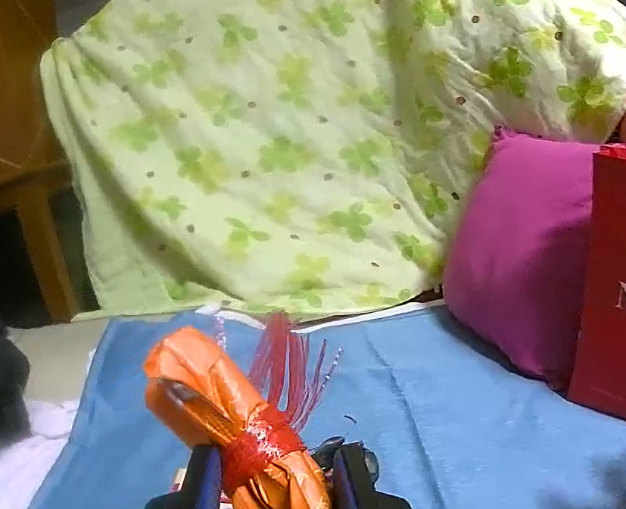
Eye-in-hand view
(1) which of the surface at column 133, row 263 and the surface at column 450, row 488 does the camera see from farther away
Solution: surface at column 133, row 263
(2) Let me know whether the surface at column 521, row 247 is farther from the camera than 30 cm. Return a boolean.
Solution: true
(3) I want to know how far the surface at column 348, row 238 is from the camera. (Unit: centimetres) Just the number.
Solution: 107.8
(4) Estimate the camera's range to the surface at column 24, row 385. (Unit: centimetres) Just the number.
Solution: 73.3
(5) How much is the distance from the surface at column 24, row 385 to the surface at column 348, row 238, in centimetres? Just the number.
Solution: 76.7
(6) Check: the surface at column 25, row 204 nearer than 50 cm to camera? Return a boolean.
Solution: false
